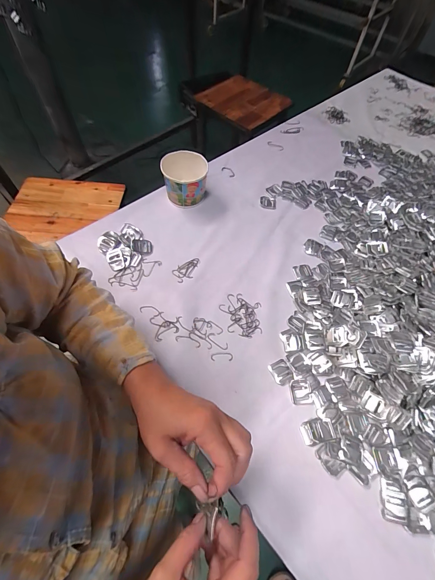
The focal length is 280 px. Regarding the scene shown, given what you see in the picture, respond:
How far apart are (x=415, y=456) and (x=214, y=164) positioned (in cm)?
65.9

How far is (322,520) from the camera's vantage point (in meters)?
0.34

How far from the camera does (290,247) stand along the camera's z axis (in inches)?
21.76

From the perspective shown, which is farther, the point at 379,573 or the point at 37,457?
the point at 379,573

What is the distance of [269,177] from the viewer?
2.091 ft

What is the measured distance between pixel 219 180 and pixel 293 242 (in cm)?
23.0

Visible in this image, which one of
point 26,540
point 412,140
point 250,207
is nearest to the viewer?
point 26,540

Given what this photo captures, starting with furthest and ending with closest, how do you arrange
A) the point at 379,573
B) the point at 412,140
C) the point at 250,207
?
the point at 412,140, the point at 250,207, the point at 379,573

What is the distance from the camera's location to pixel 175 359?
0.43 metres

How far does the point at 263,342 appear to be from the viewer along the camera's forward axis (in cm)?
45.3

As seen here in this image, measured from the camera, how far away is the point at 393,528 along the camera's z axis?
342mm

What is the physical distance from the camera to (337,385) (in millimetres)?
419

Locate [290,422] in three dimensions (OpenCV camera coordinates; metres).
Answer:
(0.105, 0.189, 0.397)

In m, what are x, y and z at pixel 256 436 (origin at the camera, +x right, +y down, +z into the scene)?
(0.054, 0.203, 0.384)

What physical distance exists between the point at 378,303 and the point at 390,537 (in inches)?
12.07

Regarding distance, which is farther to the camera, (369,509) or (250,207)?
(250,207)

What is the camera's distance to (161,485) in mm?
442

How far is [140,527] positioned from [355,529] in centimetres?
29.6

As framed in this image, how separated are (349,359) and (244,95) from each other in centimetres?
109.8

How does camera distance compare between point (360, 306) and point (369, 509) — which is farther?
point (360, 306)

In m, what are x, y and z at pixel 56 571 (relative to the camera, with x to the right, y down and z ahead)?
(-0.129, 0.226, 0.223)

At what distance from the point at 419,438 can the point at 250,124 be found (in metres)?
1.10

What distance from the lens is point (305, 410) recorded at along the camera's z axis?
1.327 feet
